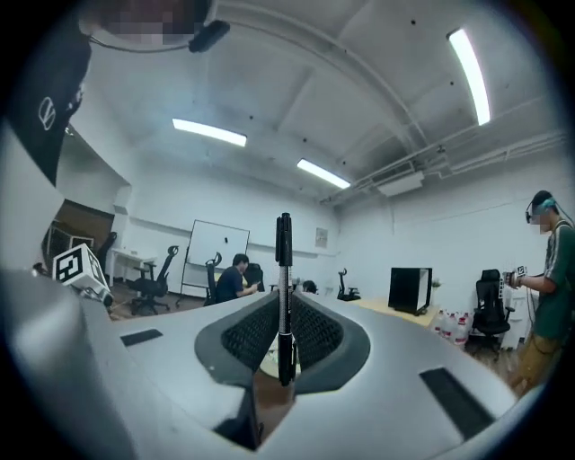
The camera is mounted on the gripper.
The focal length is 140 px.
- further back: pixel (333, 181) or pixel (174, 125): pixel (333, 181)
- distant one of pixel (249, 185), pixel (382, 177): pixel (249, 185)
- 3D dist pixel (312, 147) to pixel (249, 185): 5.9 ft
